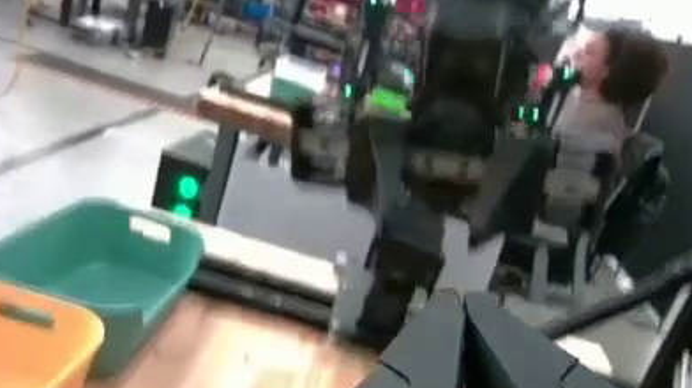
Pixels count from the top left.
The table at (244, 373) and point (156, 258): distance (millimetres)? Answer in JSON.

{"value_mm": 182}

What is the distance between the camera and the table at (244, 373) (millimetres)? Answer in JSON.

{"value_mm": 576}

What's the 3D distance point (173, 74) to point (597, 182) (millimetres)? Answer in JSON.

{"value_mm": 5224}

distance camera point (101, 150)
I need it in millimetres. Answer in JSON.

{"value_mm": 3268}

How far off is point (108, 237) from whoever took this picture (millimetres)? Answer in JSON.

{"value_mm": 673}

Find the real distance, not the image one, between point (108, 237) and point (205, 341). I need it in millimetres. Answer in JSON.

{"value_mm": 170}

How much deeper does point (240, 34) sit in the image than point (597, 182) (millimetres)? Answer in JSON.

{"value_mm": 5147}

